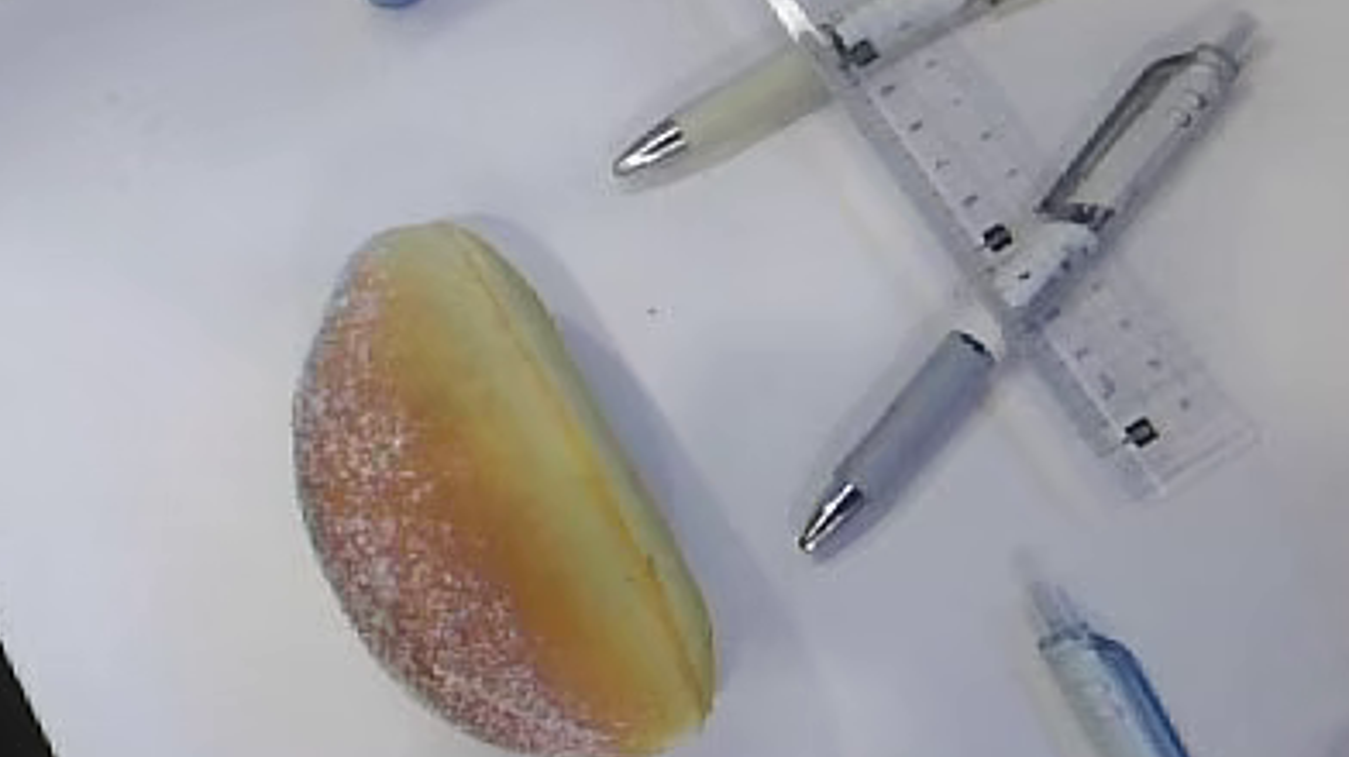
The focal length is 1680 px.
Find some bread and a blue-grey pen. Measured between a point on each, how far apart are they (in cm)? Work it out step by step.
Bread: at (490, 538), depth ≈ 30.2 cm
Blue-grey pen: at (1102, 683), depth ≈ 33.6 cm
Offset in the image plane ≈ 12.4 cm
Depth offset = 33.6 − 30.2 = 3.4 cm
Straight-line distance = √(offset in the image plane² + depth offset²) = √(12.4² + 3.4²) = 12.9 cm
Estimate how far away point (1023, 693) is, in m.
0.346
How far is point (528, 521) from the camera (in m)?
0.303
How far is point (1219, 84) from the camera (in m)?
0.362
